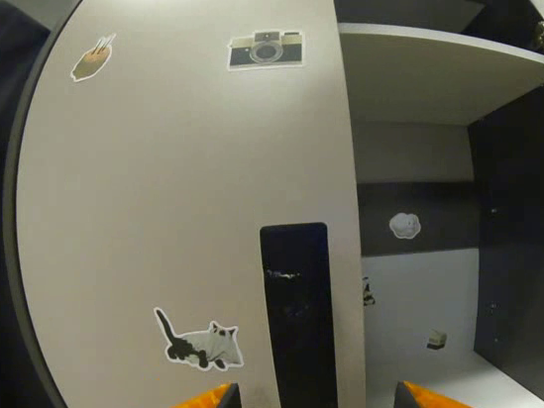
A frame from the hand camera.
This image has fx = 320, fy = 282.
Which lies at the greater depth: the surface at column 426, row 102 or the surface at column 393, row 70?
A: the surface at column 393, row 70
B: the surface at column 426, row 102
B: the surface at column 426, row 102
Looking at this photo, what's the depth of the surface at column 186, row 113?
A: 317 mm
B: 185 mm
B: 185 mm
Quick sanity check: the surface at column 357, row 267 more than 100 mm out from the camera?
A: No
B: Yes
B: Yes
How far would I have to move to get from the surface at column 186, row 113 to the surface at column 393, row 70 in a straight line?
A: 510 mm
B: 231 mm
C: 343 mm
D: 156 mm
B: 231 mm
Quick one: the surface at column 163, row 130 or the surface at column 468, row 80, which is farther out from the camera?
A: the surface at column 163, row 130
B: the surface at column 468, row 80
B: the surface at column 468, row 80
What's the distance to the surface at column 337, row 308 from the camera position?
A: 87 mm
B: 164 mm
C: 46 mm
B: 164 mm
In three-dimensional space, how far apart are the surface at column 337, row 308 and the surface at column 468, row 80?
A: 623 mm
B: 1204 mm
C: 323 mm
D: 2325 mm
C: 323 mm
